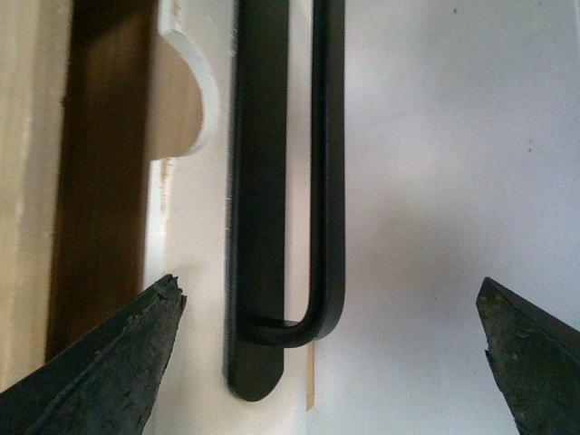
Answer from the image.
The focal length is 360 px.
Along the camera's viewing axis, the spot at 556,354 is 7.3 cm out.
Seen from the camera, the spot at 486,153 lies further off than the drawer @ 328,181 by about 13.5 cm.
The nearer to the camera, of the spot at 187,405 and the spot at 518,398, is the spot at 518,398.
